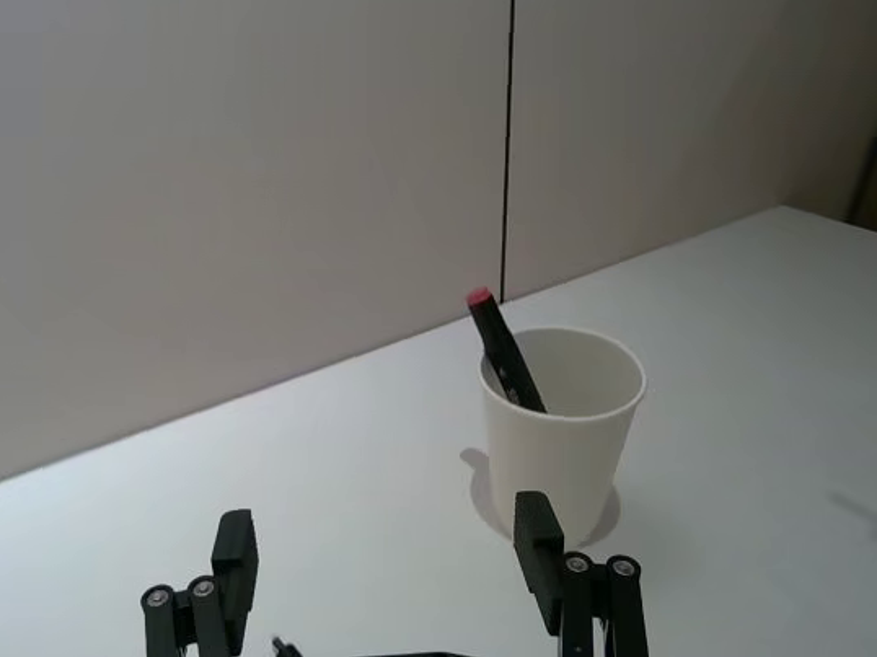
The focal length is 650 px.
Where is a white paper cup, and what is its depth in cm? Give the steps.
Pixel: (563, 450)
Edge pixels: (486, 416), (621, 449)
Apparent size = √((621 − 486)² + (449 − 416)²) = 139 px
Real size ≈ 7.0 cm
Distance = focal length × real size ÷ apparent size = 650 × 7.0 ÷ 139 = 32.7 cm
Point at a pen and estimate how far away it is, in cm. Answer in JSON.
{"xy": [506, 359], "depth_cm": 35.4}
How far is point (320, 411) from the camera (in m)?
0.501
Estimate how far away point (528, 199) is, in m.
0.591
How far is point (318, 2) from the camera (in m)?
0.427
